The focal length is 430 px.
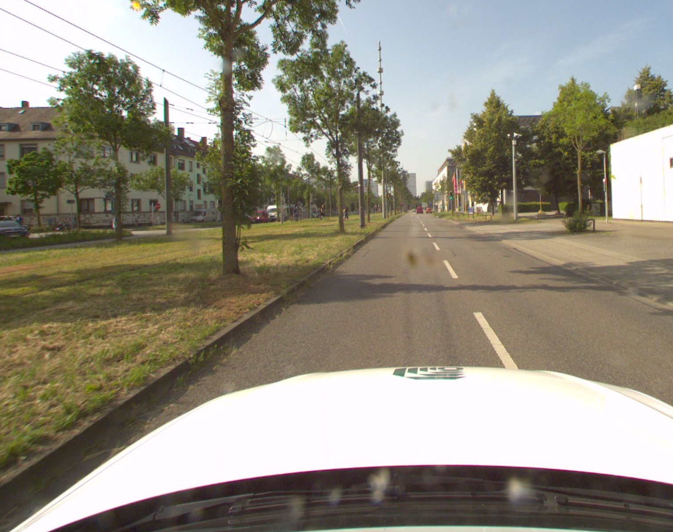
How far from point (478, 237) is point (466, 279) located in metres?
11.8

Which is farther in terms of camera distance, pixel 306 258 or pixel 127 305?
pixel 306 258

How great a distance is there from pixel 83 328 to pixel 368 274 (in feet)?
17.7

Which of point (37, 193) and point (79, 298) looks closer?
point (79, 298)

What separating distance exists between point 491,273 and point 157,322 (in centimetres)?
659

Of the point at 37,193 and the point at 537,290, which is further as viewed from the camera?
the point at 37,193

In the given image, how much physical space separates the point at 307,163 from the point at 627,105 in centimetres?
4086

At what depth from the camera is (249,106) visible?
859 centimetres

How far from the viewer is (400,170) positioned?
7231cm

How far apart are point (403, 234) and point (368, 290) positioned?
51.4 ft

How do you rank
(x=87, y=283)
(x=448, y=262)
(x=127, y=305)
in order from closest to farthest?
(x=127, y=305) → (x=87, y=283) → (x=448, y=262)

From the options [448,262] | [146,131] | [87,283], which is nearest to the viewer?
[87,283]

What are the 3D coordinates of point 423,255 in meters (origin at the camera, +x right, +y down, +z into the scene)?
(2.71, -0.29, 12.96)

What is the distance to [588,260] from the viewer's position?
33.6ft

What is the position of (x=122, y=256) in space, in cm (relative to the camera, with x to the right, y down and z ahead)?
(-656, -41, 1544)

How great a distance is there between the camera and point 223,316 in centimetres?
594

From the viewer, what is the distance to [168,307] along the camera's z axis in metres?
6.78

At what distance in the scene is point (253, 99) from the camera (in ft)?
28.2

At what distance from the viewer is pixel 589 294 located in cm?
672

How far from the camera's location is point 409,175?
71851 millimetres

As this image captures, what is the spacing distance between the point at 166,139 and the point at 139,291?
1871cm

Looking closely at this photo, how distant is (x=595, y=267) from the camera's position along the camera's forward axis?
30.4ft

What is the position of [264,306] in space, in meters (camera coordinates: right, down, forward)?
(-0.94, 0.53, 6.52)
